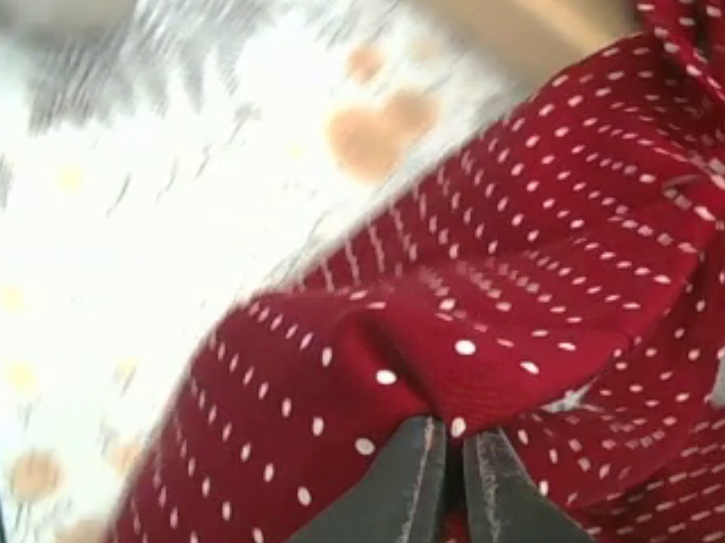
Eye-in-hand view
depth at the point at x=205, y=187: 18 inches
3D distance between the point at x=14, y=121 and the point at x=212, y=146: 3 inches
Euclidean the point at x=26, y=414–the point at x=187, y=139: 6 inches
